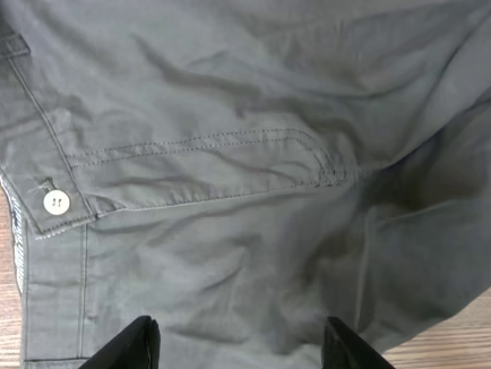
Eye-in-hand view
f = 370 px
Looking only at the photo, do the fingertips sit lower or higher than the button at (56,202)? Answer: Lower
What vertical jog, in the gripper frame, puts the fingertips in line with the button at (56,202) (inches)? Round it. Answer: 1 in down
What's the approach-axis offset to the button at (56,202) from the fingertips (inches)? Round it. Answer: 5 in
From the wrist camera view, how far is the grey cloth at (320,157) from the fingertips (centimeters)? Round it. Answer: 20 cm
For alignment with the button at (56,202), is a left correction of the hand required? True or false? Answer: True
